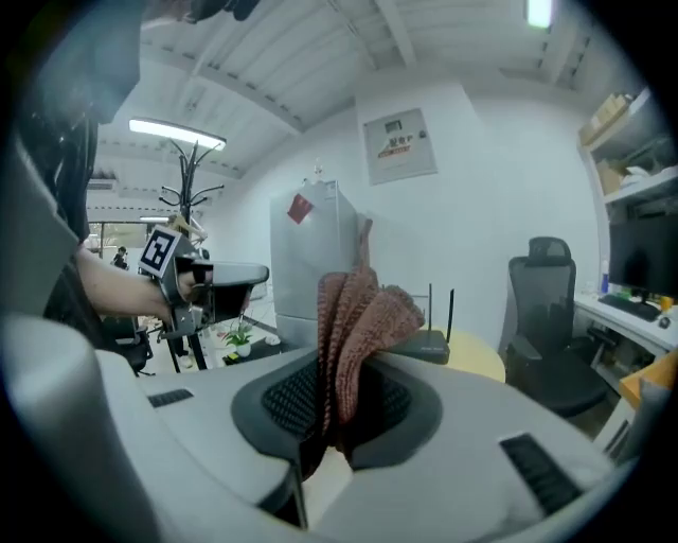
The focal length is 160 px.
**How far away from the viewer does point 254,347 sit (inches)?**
37.4 inches.

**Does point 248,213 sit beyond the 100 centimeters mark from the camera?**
Yes.

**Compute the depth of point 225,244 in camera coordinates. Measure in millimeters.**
Its depth is about 2835 millimeters.

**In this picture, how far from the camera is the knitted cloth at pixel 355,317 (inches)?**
It's about 3.7 inches away.

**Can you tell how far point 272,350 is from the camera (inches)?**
Close to 36.8 inches.

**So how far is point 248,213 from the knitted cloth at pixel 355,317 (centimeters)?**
They're about 280.4 centimeters apart.

